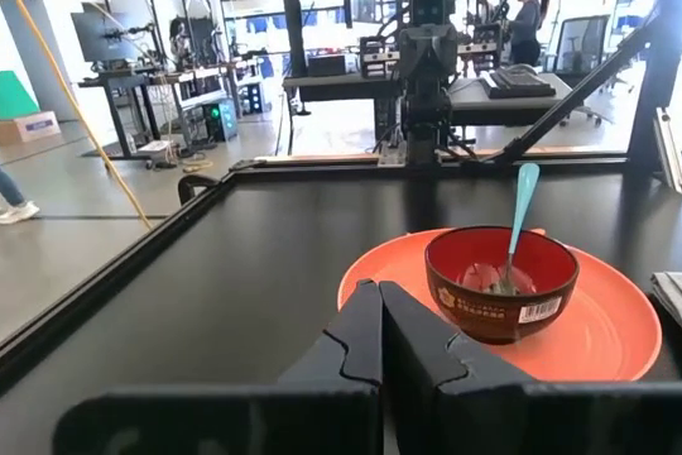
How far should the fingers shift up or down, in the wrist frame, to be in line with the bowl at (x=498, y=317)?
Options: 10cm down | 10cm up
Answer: 10cm down
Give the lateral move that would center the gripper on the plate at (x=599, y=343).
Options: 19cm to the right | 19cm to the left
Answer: 19cm to the right
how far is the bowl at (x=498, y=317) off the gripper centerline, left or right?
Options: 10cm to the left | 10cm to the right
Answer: 10cm to the right
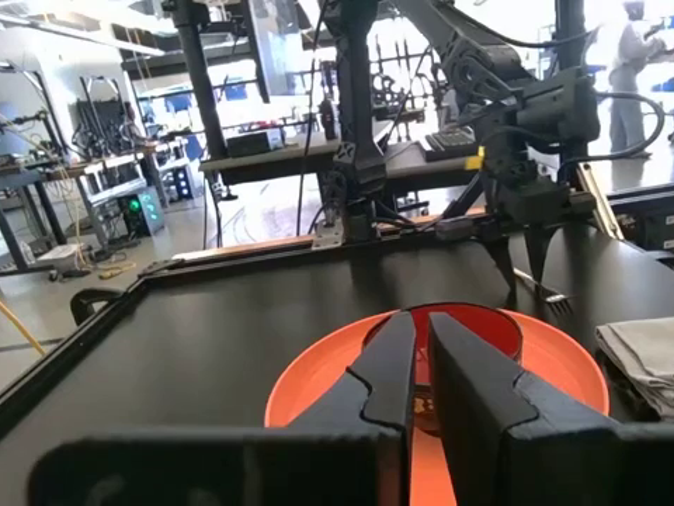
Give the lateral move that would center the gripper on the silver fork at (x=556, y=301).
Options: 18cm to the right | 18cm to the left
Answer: 18cm to the right
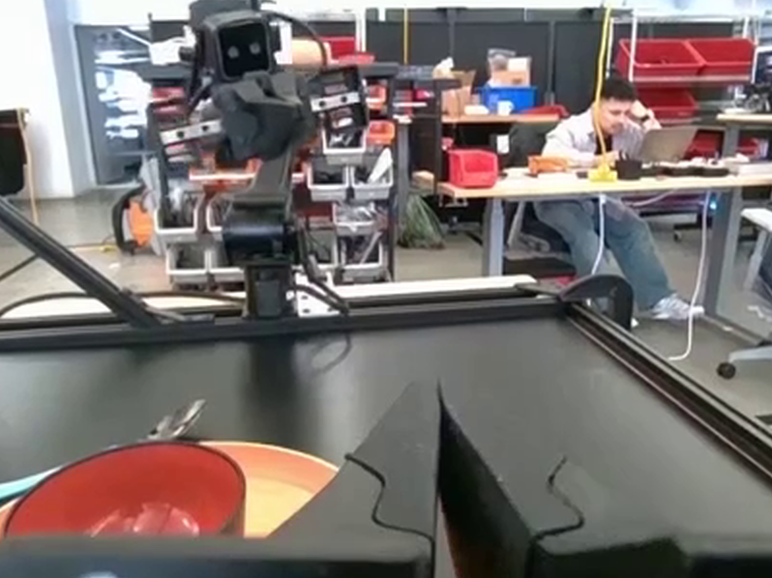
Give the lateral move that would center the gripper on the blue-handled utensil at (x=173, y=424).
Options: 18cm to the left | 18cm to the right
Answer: 18cm to the left
